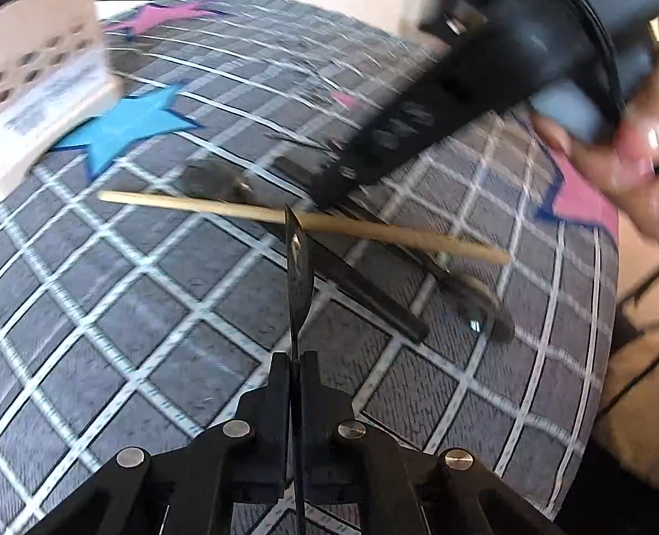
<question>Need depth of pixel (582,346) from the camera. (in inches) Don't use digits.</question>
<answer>Seven inches</answer>
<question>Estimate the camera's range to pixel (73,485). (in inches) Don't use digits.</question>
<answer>Four inches</answer>
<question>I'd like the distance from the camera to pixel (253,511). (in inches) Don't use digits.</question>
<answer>Four inches</answer>
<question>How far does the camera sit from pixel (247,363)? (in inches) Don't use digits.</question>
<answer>Five inches</answer>
